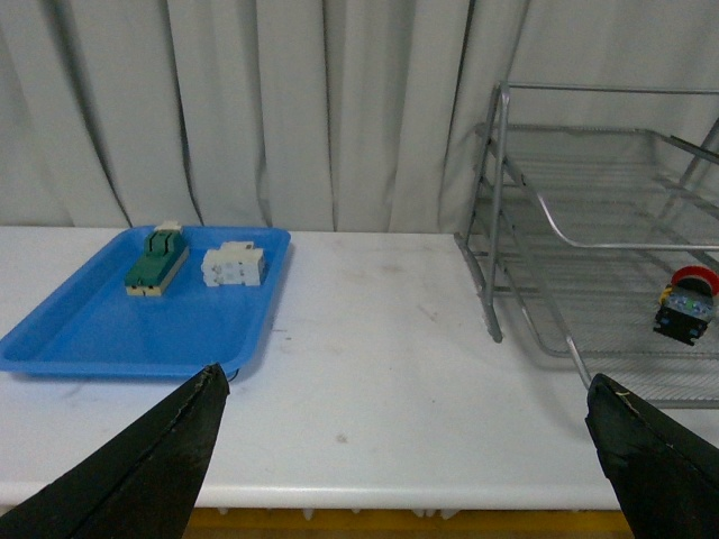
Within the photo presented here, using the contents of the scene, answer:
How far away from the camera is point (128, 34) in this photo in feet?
1.923

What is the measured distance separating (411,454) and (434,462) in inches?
0.79

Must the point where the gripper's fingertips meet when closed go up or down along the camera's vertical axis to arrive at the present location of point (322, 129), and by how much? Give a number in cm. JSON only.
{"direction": "up", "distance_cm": 23.4}

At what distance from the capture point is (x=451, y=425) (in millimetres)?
417

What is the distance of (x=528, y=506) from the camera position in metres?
0.353

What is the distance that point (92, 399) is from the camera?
17.24 inches

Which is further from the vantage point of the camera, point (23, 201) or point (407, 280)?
point (23, 201)

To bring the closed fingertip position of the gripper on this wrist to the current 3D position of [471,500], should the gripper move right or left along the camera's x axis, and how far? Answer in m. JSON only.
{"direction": "right", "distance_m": 0.080}

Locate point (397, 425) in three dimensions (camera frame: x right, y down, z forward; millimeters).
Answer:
(35, 138, 415)

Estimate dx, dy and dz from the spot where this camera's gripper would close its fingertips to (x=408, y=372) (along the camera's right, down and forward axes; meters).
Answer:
(0.043, 0.081, 0.376)

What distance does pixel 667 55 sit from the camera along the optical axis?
0.605m

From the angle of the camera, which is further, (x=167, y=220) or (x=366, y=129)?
(x=167, y=220)

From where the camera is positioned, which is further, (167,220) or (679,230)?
(167,220)

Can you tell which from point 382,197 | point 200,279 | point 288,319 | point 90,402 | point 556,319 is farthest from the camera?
point 382,197

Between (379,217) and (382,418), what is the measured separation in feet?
1.304

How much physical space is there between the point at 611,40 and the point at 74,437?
770 millimetres

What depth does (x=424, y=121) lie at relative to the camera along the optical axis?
64.1 cm

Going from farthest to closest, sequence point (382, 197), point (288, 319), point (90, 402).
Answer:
point (382, 197)
point (288, 319)
point (90, 402)

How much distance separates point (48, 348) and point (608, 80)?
0.791m

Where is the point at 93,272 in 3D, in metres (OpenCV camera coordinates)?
(-0.354, -0.005, 0.593)

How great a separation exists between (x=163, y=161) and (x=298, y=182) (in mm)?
209

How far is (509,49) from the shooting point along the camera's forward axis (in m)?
0.595

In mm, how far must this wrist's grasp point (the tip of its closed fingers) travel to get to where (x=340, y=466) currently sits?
308

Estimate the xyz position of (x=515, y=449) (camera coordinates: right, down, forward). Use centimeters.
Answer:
(13.8, 15.4, 39.4)

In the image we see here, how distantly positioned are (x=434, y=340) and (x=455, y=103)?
0.346 metres

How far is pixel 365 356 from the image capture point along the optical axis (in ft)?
1.638

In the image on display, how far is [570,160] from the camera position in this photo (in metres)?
0.670
